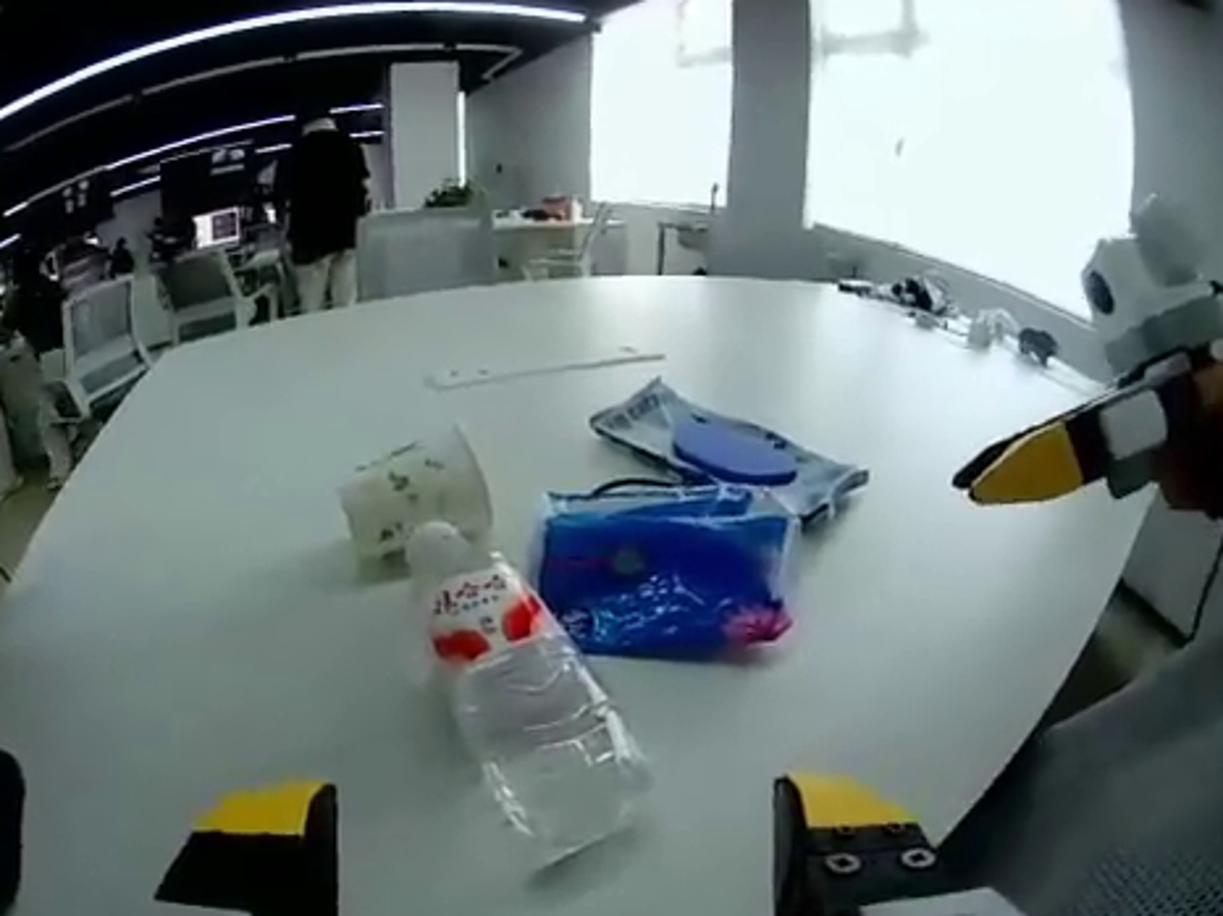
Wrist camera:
Query: Quick one: is the red-and-white label under 7 centimeters wide?
1: No 2: Yes
Result: 2: Yes
Query: The red-and-white label is how far from the camera?
1: 21.6 centimeters 2: 46.4 centimeters 3: 31.6 centimeters
Result: 1: 21.6 centimeters
